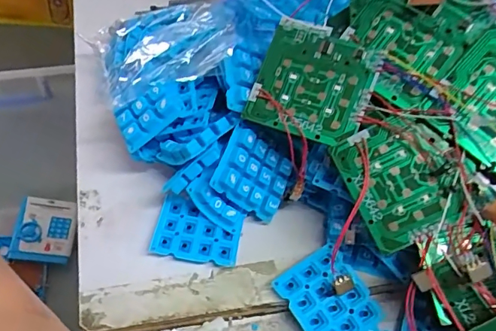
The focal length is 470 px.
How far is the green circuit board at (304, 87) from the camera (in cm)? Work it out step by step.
Opposite edges: (324, 26), (283, 130)
True span ≈ 7.2 cm
Span in the image = √((324 − 283)² + (130 − 26)²) = 112 px
Distance from the camera = focal length × true span ÷ span in the image = 470 × 7.2 ÷ 112 = 30.2 cm
